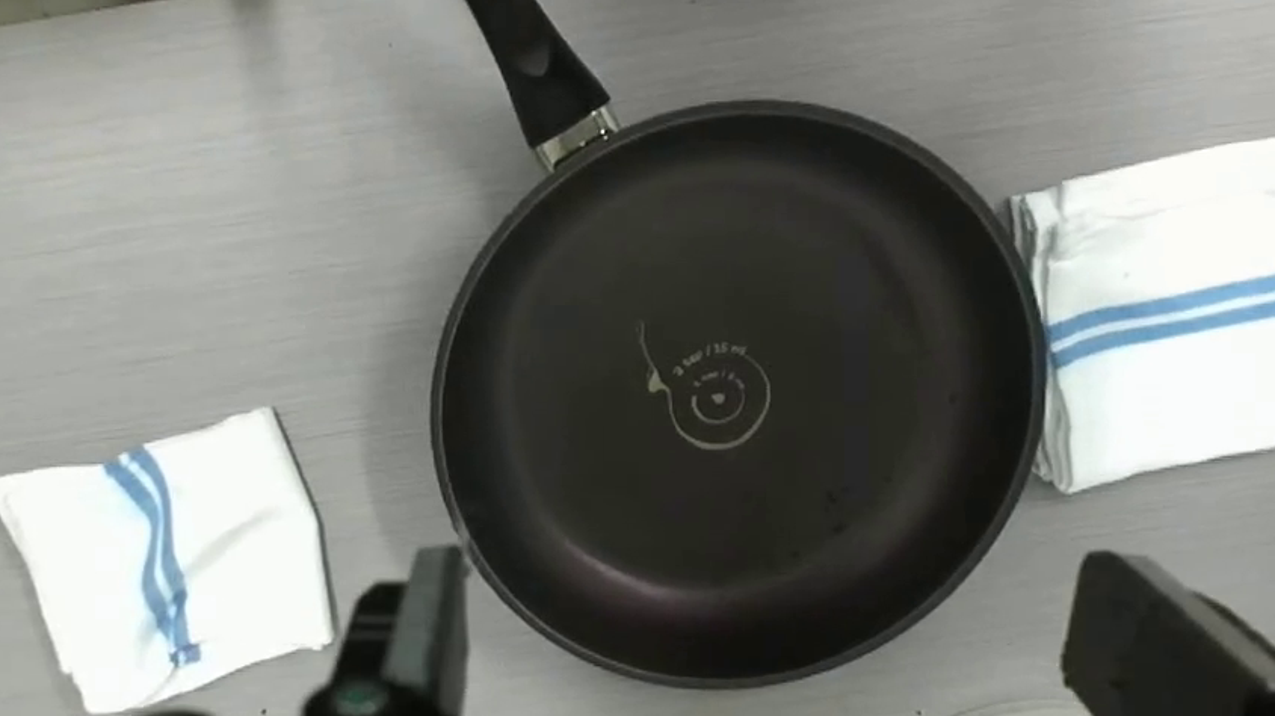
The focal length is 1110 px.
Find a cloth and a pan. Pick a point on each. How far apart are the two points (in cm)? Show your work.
Cloth: at (1168, 245), depth ≈ 58.0 cm
Pan: at (739, 366), depth ≈ 60.6 cm
Offset across the image ≈ 22.8 cm
Depth offset = 60.6 − 58.0 = 2.6 cm
Straight-line distance = √(offset across the image² + depth offset²) = √(22.8² + 2.6²) = 22.9 cm
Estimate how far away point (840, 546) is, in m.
0.623
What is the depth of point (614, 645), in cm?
61.2
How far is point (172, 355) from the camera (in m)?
0.602
